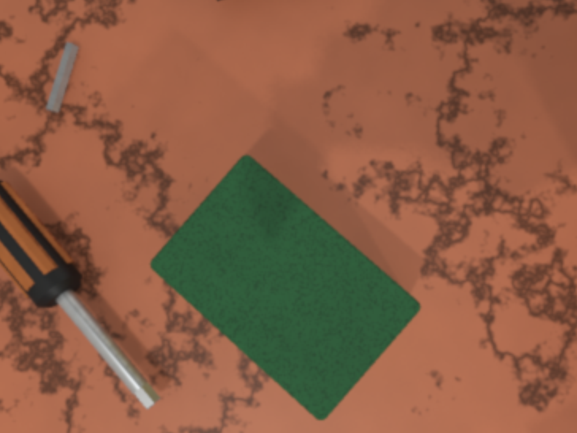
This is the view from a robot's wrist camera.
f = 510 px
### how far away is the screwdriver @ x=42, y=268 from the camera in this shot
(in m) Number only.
0.238

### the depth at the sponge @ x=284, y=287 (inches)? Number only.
8.4

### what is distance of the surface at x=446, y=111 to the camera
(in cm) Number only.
25.0

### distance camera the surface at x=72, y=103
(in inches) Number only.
10.5

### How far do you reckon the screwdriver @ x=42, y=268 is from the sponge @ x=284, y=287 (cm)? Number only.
11.5

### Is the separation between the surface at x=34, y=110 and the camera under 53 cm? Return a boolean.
true

